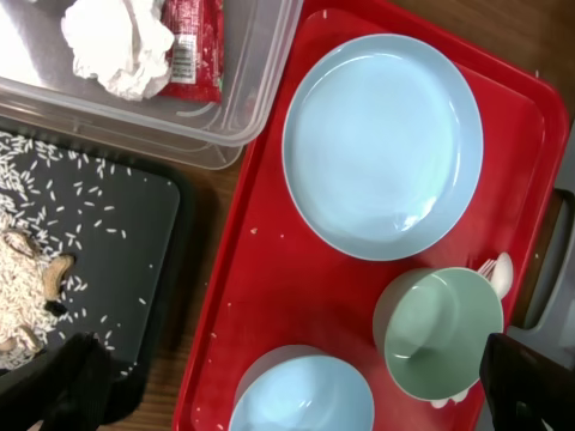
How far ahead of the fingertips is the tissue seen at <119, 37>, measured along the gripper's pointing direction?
8.1 in forward.

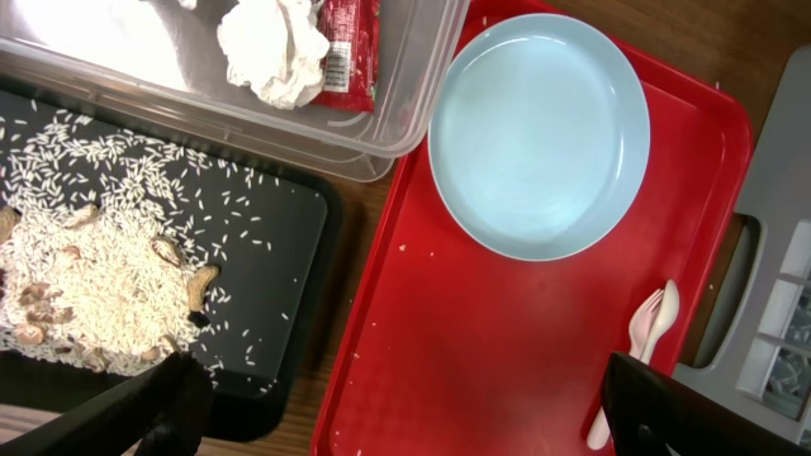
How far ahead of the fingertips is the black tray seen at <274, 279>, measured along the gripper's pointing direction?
7.2 in forward.

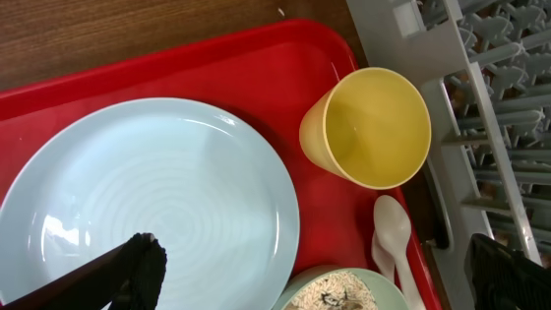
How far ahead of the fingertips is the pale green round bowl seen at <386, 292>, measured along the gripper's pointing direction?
4.1 in forward.

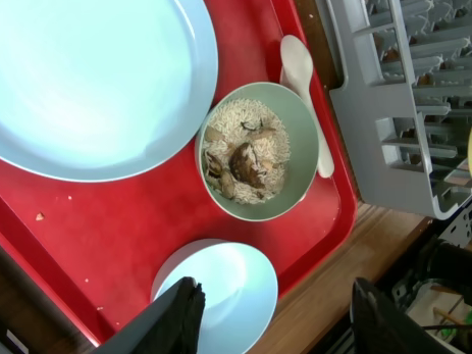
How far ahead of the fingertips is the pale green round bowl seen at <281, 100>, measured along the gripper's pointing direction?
9.2 in forward.

